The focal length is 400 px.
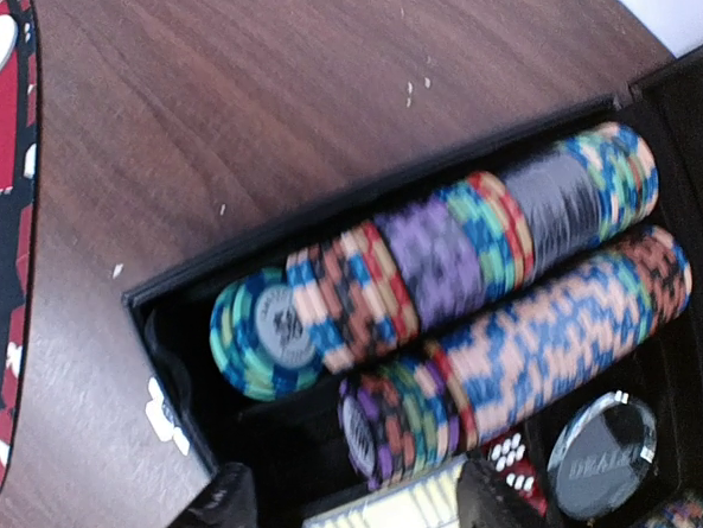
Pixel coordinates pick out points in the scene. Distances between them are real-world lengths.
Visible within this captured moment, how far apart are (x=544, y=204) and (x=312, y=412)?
0.110m

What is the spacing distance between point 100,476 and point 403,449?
14.7cm

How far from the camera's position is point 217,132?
155 mm

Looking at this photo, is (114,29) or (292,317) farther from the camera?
(114,29)

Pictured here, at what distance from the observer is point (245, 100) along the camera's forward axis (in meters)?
0.156

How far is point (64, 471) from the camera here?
146 millimetres

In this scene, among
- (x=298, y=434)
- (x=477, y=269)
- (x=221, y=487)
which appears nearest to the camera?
(x=221, y=487)

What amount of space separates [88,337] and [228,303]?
0.282 ft

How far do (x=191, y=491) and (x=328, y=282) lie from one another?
0.122m

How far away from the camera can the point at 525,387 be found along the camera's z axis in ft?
0.366

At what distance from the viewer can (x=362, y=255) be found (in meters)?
0.114

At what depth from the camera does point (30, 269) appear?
148 millimetres

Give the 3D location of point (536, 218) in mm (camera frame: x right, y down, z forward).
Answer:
(57, -14, 115)

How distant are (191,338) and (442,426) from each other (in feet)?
0.280

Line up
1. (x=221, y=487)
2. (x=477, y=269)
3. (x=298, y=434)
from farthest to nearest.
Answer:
(x=298, y=434) → (x=477, y=269) → (x=221, y=487)

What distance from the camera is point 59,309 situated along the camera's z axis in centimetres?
14.9

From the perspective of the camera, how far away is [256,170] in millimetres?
155

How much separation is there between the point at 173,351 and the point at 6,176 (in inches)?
5.49

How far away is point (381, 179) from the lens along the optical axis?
12.6 cm

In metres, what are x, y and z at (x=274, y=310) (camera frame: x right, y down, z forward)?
(-0.024, 0.015, 0.126)

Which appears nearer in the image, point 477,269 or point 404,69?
point 477,269

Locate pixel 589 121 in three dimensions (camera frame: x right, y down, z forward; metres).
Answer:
(0.092, -0.055, 0.130)

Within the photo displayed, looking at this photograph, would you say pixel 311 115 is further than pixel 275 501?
Yes
